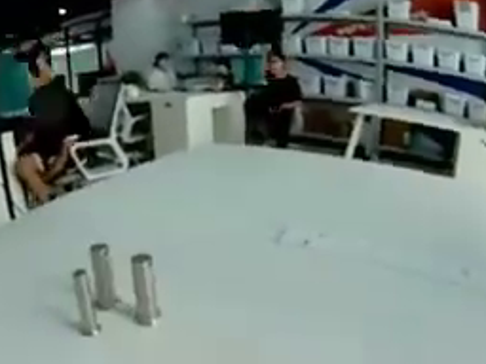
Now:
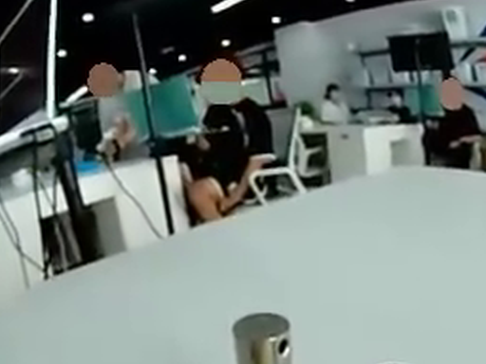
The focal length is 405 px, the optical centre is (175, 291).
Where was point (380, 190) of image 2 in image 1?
[178, 168]
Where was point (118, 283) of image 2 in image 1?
[8, 244]
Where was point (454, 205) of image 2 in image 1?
[229, 179]
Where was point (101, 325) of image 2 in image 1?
[9, 267]
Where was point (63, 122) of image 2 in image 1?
out of view
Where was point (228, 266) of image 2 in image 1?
[74, 229]
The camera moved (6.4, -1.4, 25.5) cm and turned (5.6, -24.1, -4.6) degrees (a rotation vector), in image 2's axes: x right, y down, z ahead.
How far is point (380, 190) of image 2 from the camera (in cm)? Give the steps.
Match in image 1: (178, 168)
Lens distortion: too large to triangulate
Depth ≈ 60.0 cm
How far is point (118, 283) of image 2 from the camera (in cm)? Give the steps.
Match in image 1: (8, 244)
Lens distortion: too large to triangulate
Depth ≈ 39.3 cm
